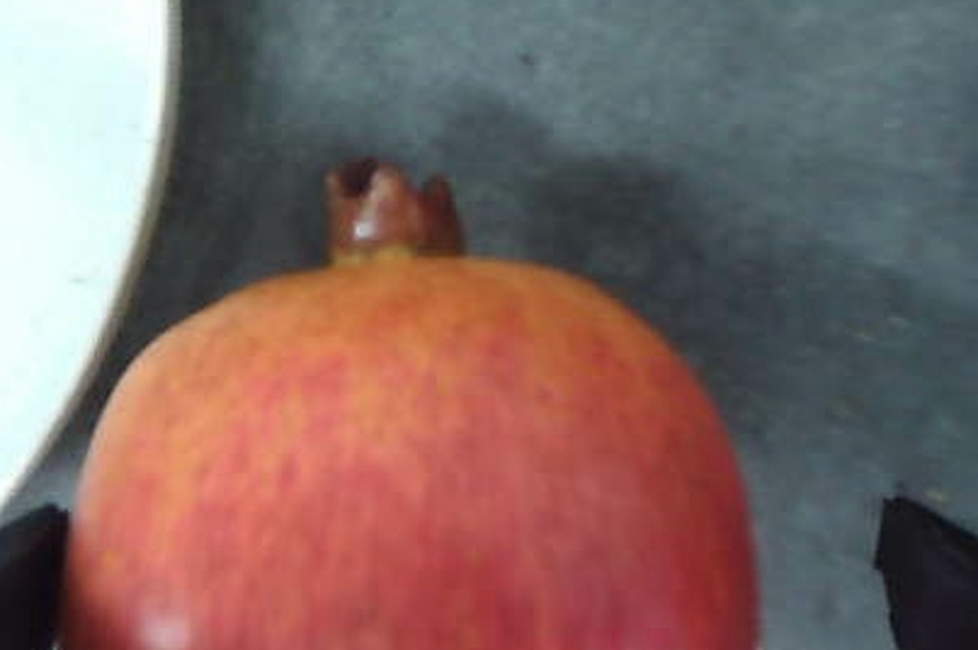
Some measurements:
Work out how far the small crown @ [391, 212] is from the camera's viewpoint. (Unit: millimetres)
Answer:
119 millimetres
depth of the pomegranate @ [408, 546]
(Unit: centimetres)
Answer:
9.2 centimetres
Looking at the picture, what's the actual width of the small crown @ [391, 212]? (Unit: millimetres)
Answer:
14 millimetres
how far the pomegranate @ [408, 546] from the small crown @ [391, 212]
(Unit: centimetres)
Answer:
4.0 centimetres
